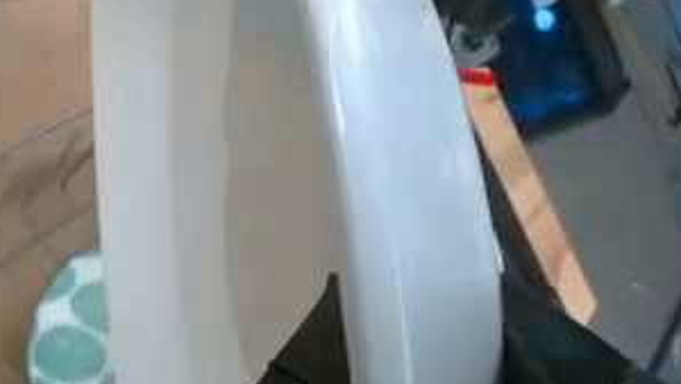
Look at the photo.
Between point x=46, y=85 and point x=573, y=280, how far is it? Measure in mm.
My estimate is 617 mm.

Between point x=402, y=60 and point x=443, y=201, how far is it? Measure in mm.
My estimate is 15 mm.

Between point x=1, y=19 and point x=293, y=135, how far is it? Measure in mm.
My estimate is 366 mm.

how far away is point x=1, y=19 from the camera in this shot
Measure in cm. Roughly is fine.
Around 45 cm.

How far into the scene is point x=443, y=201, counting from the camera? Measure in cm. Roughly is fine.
About 8 cm.

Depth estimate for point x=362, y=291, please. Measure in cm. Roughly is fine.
About 7 cm from the camera.

